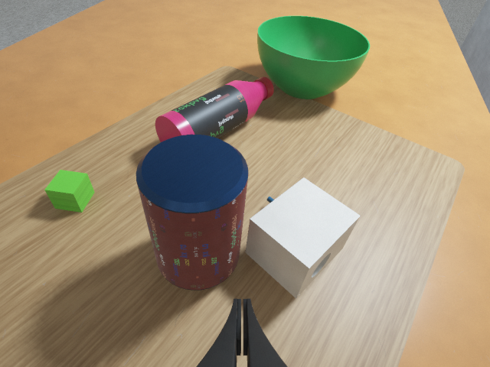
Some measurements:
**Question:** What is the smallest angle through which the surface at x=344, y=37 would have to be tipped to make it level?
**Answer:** 82 degrees.

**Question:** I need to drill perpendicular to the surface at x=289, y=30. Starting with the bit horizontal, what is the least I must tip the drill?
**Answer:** 12 degrees.

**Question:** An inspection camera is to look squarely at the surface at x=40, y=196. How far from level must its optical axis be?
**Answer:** 90 degrees.

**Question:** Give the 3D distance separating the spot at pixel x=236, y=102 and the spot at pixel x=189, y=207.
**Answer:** 9.0 inches.

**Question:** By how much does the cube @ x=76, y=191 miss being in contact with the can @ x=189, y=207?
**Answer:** 3.4 inches.

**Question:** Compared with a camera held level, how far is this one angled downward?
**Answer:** 46 degrees.

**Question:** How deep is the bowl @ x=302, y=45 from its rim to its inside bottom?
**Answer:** 3.1 inches.

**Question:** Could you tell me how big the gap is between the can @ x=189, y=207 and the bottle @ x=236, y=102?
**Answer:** 3.1 inches.

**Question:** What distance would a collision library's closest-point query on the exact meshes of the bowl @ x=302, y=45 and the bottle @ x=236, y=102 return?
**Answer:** 0.5 inches.

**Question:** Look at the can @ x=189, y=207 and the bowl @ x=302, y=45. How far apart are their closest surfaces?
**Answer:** 8.8 inches.

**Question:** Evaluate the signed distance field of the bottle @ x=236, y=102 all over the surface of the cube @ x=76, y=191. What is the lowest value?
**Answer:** 3.7 inches.

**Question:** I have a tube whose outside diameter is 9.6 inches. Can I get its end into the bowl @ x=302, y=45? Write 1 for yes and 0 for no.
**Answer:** 0

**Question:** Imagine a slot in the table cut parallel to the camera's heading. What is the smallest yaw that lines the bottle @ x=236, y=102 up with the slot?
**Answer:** 37 degrees.

